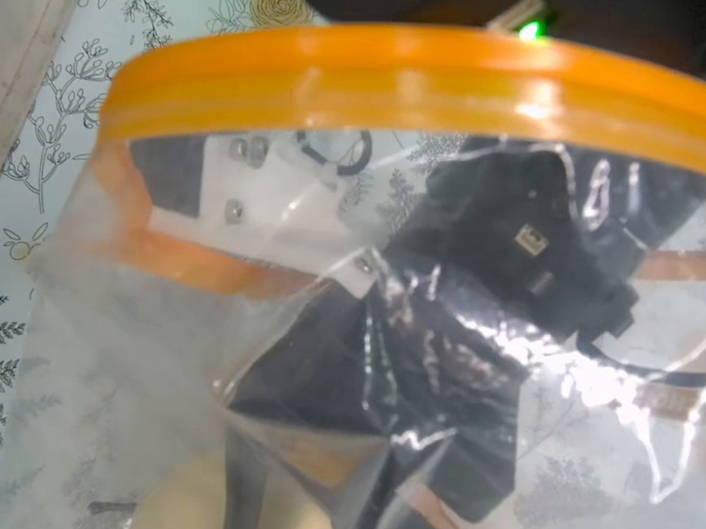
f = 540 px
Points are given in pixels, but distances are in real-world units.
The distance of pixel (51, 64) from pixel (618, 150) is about 32.6 centimeters.
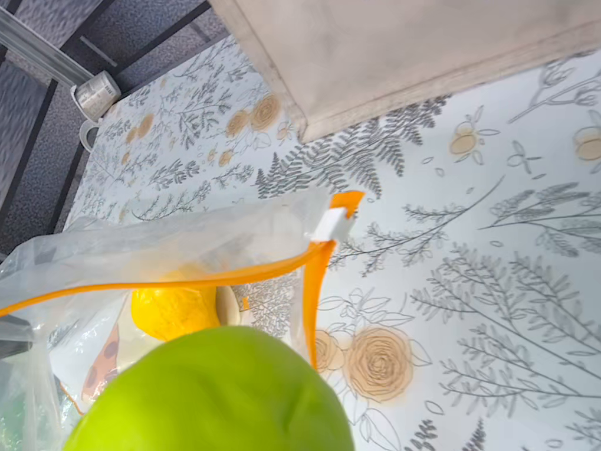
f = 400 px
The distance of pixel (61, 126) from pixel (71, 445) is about 77.3 centimeters.
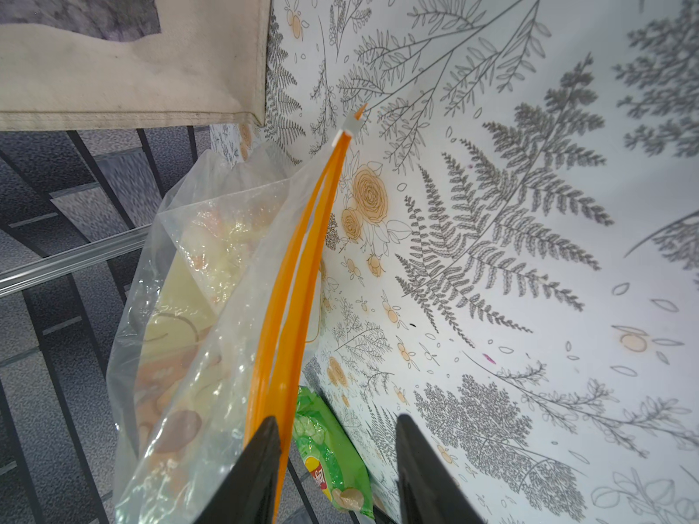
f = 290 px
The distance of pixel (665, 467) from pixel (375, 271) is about 18.0 centimeters.
